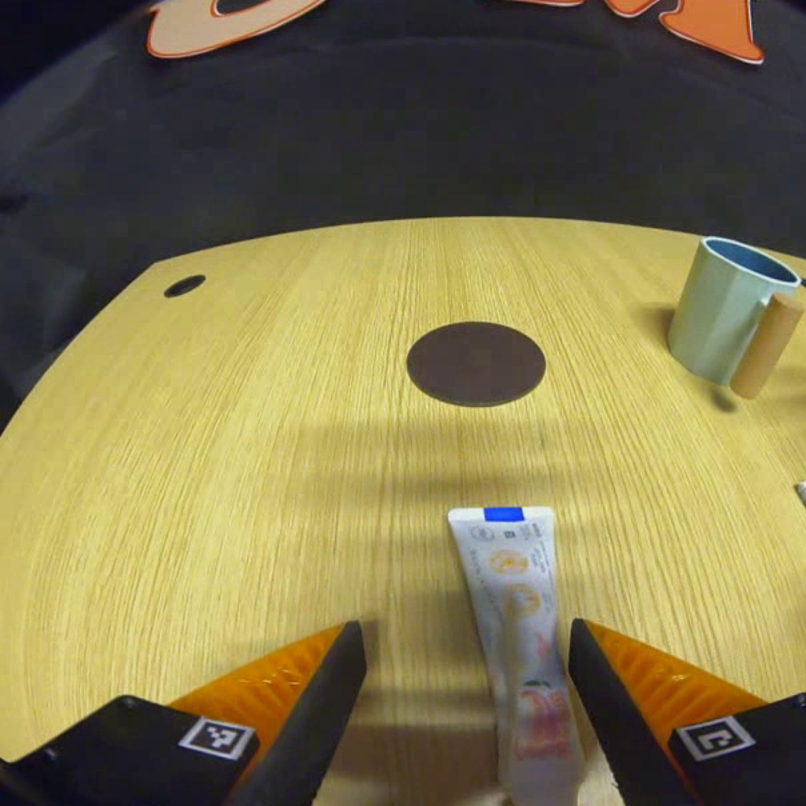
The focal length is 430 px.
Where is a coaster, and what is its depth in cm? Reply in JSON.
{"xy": [477, 363], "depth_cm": 27.5}
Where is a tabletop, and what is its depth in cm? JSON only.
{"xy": [176, 494], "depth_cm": 20.6}
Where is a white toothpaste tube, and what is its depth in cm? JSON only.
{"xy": [519, 654], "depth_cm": 14.9}
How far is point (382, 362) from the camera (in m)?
0.28
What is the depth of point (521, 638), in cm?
15.3
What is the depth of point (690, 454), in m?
0.23
